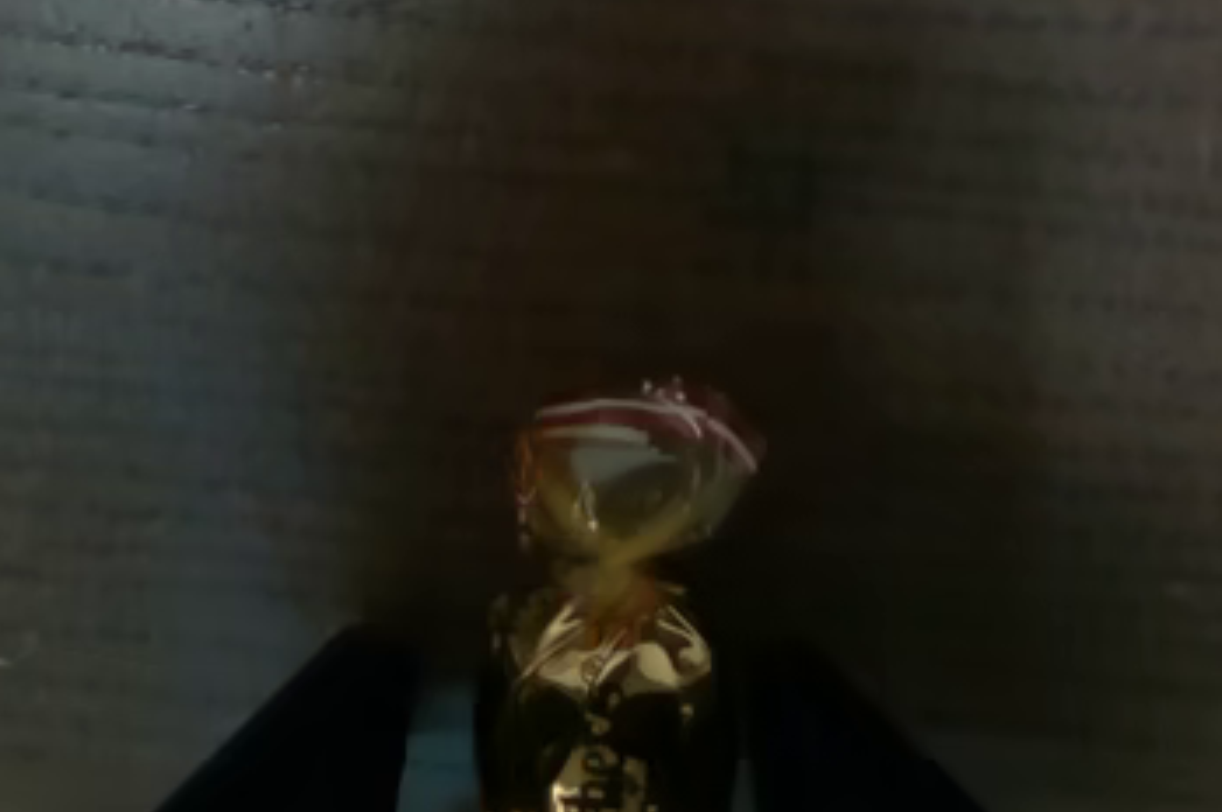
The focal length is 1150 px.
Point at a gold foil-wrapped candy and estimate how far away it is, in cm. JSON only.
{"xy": [603, 726], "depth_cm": 8.3}
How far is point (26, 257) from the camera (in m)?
0.091
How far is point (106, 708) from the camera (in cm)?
10.2
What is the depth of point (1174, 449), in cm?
9.5
